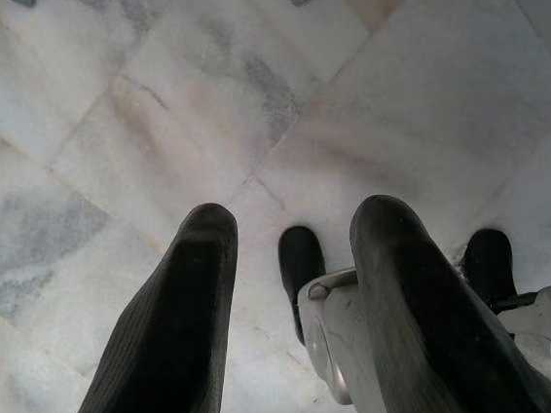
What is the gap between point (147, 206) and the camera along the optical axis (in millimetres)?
647

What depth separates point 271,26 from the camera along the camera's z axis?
2.089 feet

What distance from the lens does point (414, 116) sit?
641mm

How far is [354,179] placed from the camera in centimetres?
64.6

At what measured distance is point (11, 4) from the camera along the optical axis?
63.5 centimetres

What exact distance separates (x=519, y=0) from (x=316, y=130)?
38.5 cm

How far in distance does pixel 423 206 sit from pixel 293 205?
0.690 feet

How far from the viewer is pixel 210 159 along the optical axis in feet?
2.117

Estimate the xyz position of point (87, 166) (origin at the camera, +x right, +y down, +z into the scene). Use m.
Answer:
(-0.310, -0.066, 0.644)

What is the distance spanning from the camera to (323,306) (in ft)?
1.050

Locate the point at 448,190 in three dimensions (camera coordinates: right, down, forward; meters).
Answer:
(0.278, -0.026, 0.642)

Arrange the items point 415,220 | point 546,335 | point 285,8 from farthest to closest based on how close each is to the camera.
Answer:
point 285,8 → point 546,335 → point 415,220

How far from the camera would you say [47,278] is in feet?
2.135

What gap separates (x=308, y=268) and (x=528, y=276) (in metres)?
0.359

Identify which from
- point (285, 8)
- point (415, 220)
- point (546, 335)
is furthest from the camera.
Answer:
point (285, 8)

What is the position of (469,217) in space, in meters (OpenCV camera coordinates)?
(0.313, 0.018, 0.642)

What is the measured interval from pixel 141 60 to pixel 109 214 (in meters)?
0.257

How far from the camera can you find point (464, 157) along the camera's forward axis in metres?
0.641

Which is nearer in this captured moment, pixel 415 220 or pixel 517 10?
pixel 415 220

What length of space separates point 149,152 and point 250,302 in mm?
297

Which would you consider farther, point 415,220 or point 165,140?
point 165,140

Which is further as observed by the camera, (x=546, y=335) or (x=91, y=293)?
(x=91, y=293)

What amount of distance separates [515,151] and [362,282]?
2.199 feet
